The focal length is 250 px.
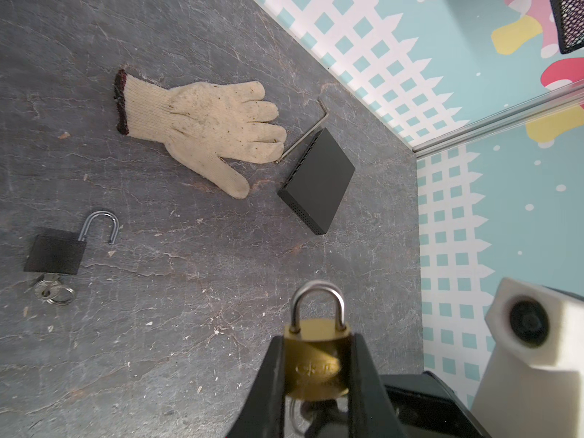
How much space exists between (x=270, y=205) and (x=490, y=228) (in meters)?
0.56

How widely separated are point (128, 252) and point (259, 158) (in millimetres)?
194

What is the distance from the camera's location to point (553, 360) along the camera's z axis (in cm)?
9.3

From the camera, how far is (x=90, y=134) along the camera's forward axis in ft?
0.86

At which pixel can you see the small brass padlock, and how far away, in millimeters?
(314,369), 78 millimeters

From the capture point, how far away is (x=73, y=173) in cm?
25.1

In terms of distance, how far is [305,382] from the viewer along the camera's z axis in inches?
2.98

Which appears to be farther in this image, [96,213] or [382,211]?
[382,211]

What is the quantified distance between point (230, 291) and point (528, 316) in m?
0.29

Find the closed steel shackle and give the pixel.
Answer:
[318, 299]

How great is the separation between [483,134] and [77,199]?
85.6 centimetres

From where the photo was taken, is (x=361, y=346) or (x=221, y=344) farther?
(x=221, y=344)

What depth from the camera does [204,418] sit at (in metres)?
0.28

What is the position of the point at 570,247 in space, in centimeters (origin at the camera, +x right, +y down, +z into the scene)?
(56.7, 5.4, 44.9)

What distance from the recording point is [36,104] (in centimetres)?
24.2

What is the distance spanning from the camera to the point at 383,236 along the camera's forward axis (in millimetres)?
552

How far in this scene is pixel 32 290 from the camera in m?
0.23

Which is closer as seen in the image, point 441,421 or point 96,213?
point 441,421

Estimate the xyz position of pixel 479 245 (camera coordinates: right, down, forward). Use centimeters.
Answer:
(47.6, 6.2, 57.9)
